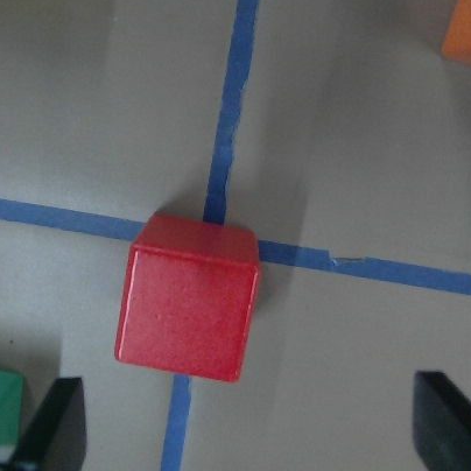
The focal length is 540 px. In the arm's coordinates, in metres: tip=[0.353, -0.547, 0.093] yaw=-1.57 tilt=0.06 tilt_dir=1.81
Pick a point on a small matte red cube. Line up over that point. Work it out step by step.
Small matte red cube: at (189, 296)
Going straight down, the gripper lands at: (244, 330)
Offset right in the picture ≈ -0.020 m
Offset up in the picture ≈ 0.013 m
Picture right, in the arm's axes = (cos(yaw), sin(yaw)) = (cos(-1.57), sin(-1.57)) = (0.001, -1.000)
Picture up, in the arm's axes = (-sin(yaw), cos(yaw)) = (1.000, 0.001)
Move = offset right * picture right + offset up * picture up = -0.020 * (0.001, -1.000) + 0.013 * (1.000, 0.001) = (0.013, 0.020) m
New position = tip + move = (0.353, -0.547) + (0.013, 0.020) = (0.366, -0.527) m
Distance to move = sqrt(0.013^2 + 0.020^2) = 0.024 m
Lined up before the move (within 0.02 m)? 0.024 >= 0.02, so no
